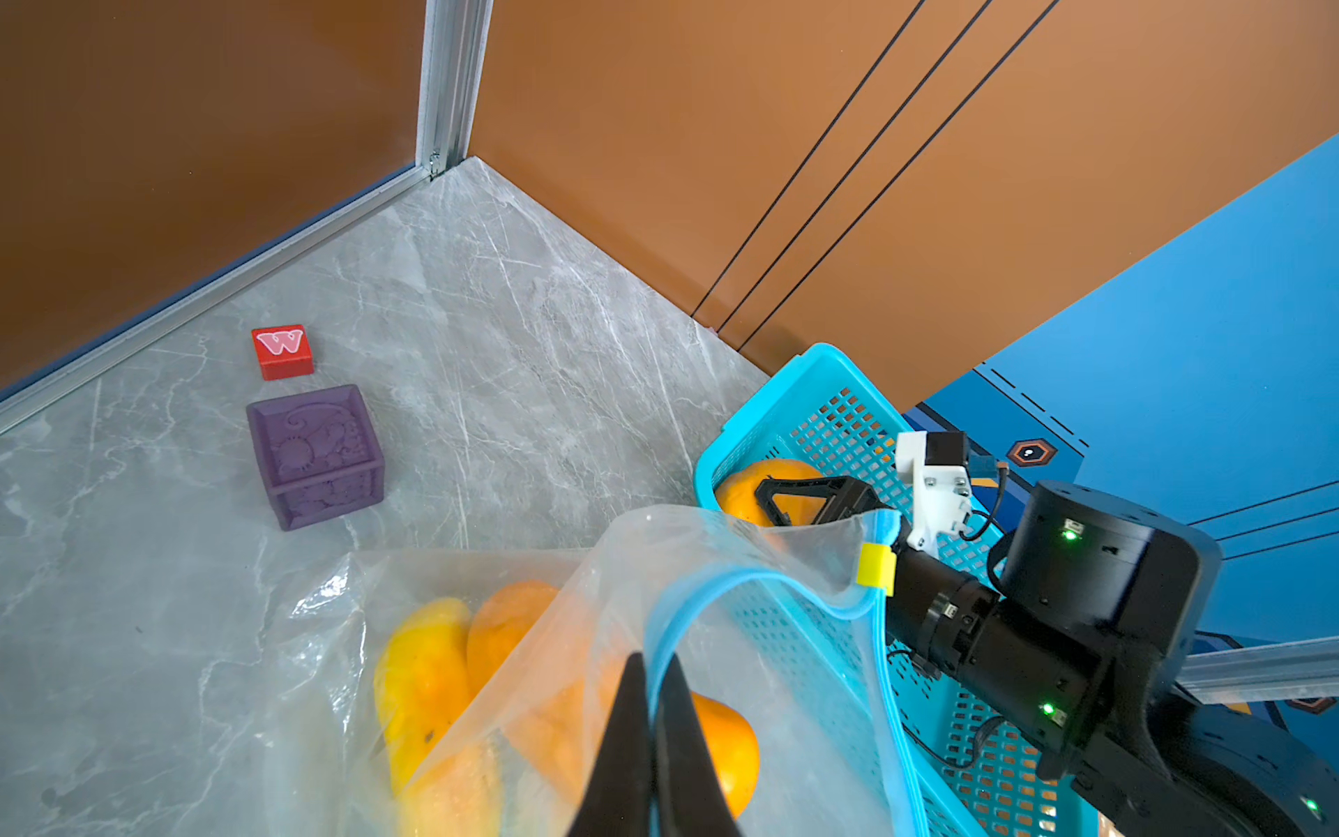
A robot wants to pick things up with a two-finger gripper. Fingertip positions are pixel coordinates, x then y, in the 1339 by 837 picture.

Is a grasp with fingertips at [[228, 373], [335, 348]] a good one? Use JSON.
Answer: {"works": true}

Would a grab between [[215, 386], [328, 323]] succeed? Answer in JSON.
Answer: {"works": true}

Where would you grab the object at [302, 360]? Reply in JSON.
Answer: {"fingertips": [[236, 365], [327, 351]]}

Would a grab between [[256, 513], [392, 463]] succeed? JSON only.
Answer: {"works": true}

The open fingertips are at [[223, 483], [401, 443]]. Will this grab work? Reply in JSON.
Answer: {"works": true}

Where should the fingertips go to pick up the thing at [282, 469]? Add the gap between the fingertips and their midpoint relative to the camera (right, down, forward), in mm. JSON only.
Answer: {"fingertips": [[239, 480], [389, 442]], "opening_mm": 76, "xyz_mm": [-204, 28, 285]}

